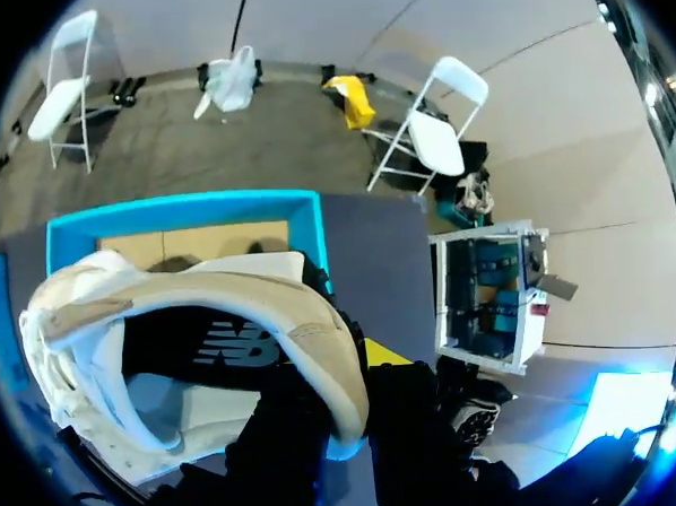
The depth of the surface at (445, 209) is 5 feet.
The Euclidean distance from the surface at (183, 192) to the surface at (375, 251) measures 3 feet.
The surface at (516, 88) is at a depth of 3 feet.
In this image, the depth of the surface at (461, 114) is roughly 5 feet.
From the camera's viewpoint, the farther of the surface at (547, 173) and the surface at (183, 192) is the surface at (547, 173).
